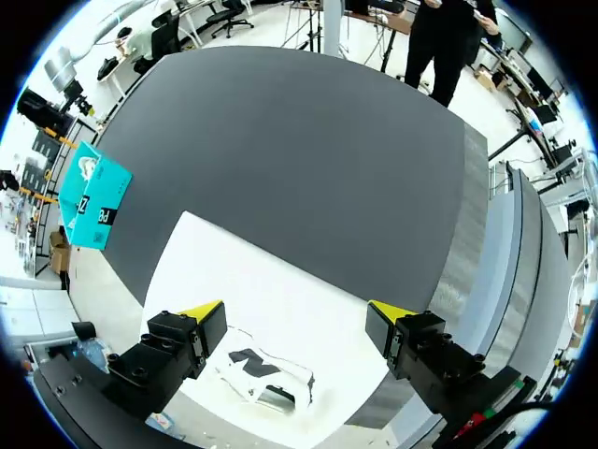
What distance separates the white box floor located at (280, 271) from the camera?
The white box floor located at (280, 271) sits about 38.0 centimetres away.
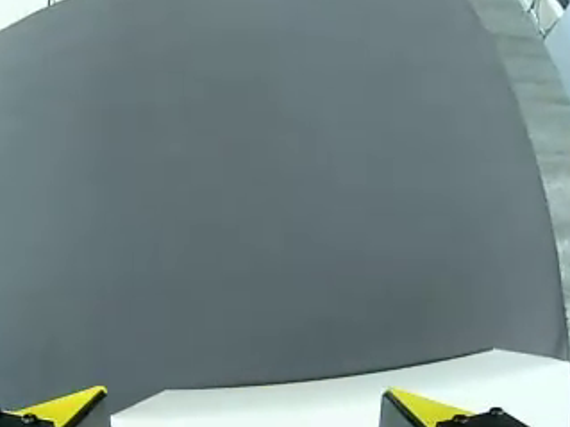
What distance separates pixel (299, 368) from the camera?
Pixel (299, 368) sits about 36.7 centimetres away.
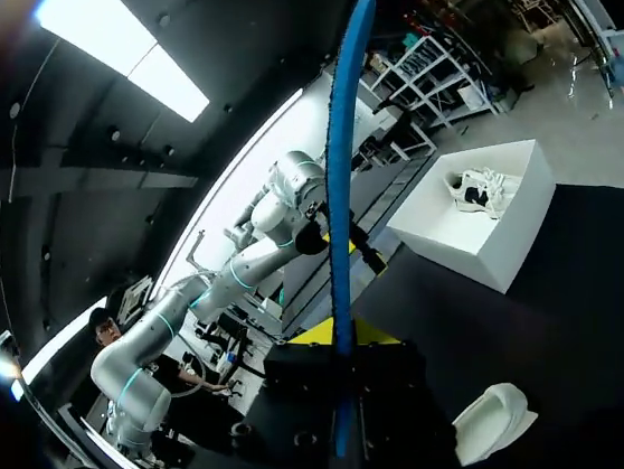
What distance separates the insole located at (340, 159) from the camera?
The insole located at (340, 159) sits about 7.3 centimetres away.
